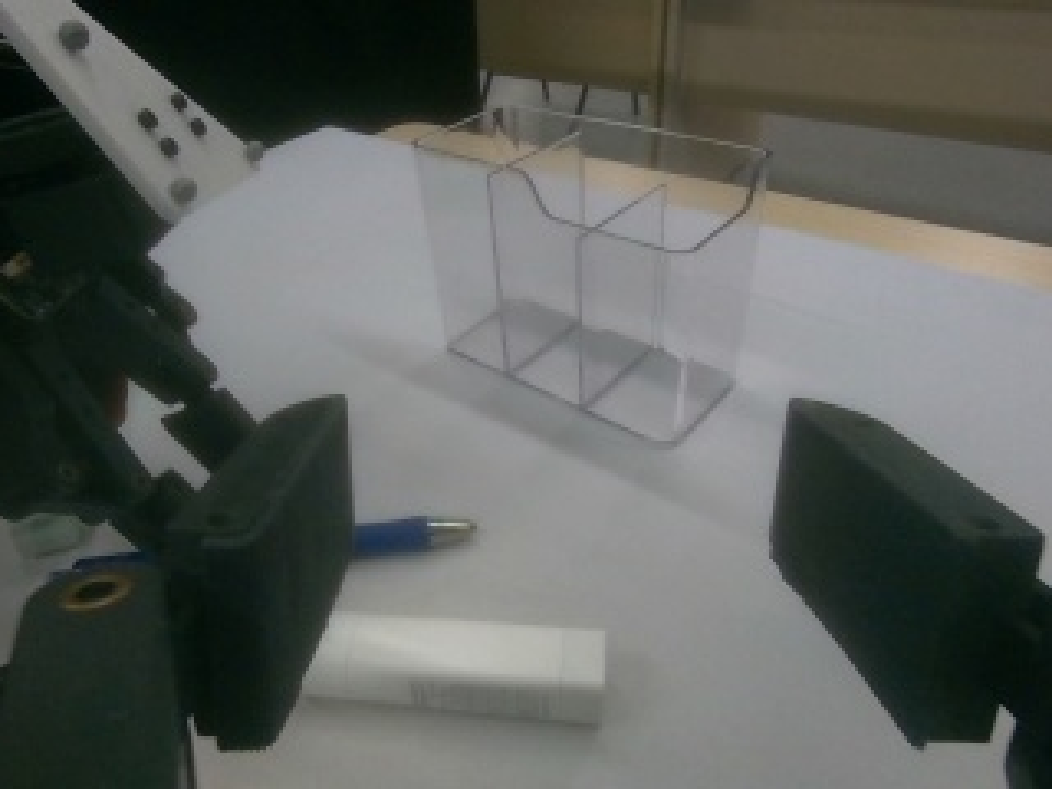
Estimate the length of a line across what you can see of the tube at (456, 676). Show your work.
Actual size ≈ 2.3 cm
Edge pixels: (453, 710), (461, 621)
Apparent size = √((461 − 453)² + (710 − 621)²) = 89 px
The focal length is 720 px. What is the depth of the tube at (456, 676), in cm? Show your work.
Depth = focal length × actual size ÷ apparent size = 720 × 2.3 ÷ 89 = 18.6 cm
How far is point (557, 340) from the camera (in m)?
0.29
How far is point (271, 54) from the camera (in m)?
1.00
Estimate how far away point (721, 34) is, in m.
1.55
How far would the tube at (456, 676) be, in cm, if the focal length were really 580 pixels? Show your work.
Depth = focal length × actual size ÷ apparent size = 580 × 2.3 ÷ 89 = 15.0 cm
